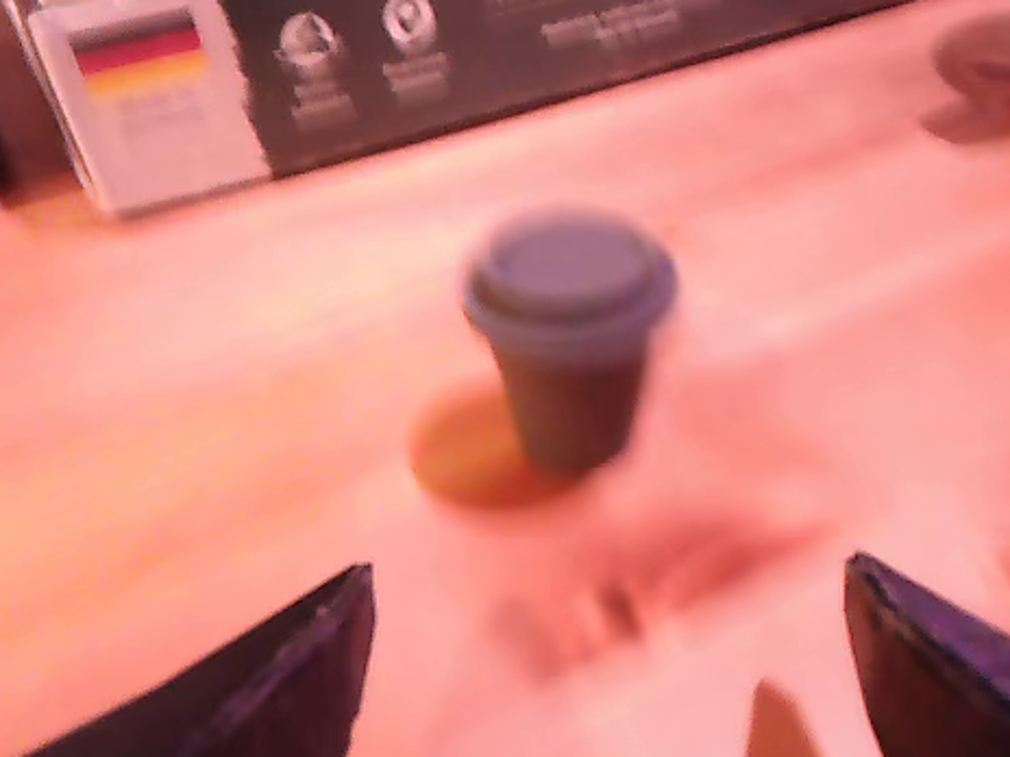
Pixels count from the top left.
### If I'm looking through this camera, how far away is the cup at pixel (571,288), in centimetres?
14.9 cm

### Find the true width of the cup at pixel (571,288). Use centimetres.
3.0 cm

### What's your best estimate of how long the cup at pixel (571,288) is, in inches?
1.7 in

